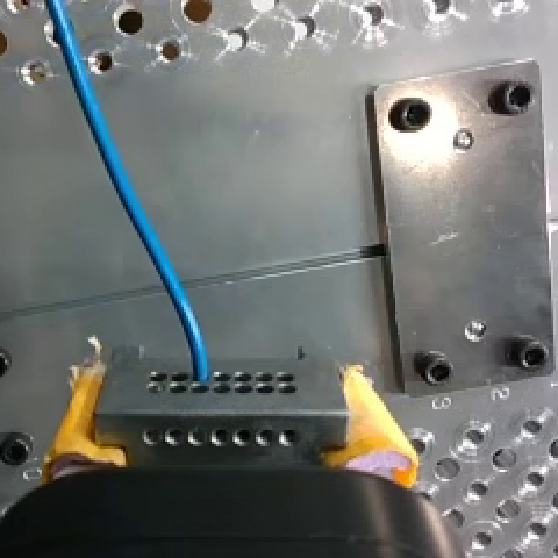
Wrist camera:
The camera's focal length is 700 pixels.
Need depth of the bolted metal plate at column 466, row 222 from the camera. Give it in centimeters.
Close to 21.9 cm.
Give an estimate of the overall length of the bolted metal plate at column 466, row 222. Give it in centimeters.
Around 9.8 cm long.
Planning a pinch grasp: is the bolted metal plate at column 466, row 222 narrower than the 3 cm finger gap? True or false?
false
